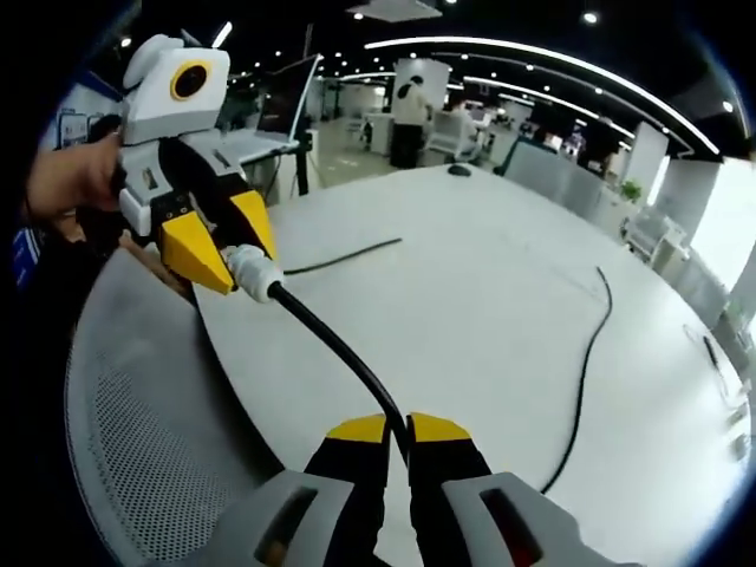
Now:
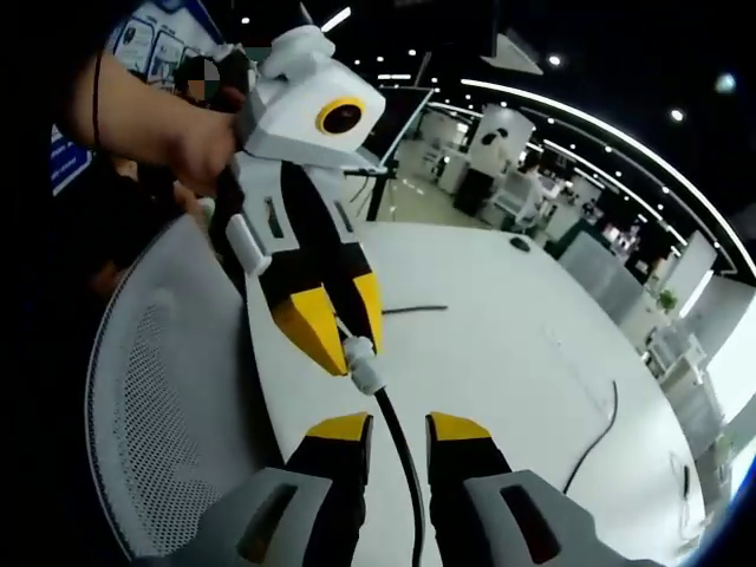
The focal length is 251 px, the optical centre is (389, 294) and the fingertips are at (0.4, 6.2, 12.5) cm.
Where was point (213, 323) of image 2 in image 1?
[171, 336]
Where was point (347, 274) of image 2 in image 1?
[224, 197]
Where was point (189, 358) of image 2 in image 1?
[153, 372]
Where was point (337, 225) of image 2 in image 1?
[212, 165]
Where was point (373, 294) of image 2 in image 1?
[257, 209]
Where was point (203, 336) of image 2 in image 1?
[163, 349]
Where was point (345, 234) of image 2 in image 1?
[222, 169]
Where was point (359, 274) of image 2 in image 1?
[236, 193]
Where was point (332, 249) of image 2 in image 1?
[208, 184]
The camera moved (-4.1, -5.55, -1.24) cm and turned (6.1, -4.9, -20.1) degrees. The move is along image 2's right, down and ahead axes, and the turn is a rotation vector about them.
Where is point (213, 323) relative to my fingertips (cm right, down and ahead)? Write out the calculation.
Match in image 1: (171, 336)
Lens distortion: too large to triangulate
Estimated depth ~ 25.1 cm
Right of the camera ~ -21.7 cm
Down from the camera ~ 3.5 cm
From the fingertips = (right, down, depth) - fingertips = (-21.7, 3.5, 25.1) - (0.4, 6.2, 12.5) = (-22.1, -2.7, 12.6) cm
Between the fingers? no
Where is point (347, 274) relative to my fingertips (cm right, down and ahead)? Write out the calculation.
Match in image 1: (224, 197)
Lens distortion: too large to triangulate
Estimated depth ~ 13.8 cm
Right of the camera = (x - centre x) * depth / focal length = (347 - 389) * 13.8 / 251 = -2.3 cm
Down from the camera = (y - centre y) * depth / focal length = (274 - 294) * 13.8 / 251 = -1.1 cm
From the fingertips = (right, down, depth) - fingertips = (-2.3, -1.1, 13.8) - (0.4, 6.2, 12.5) = (-2.7, -7.3, 1.3) cm
Between the fingers? no
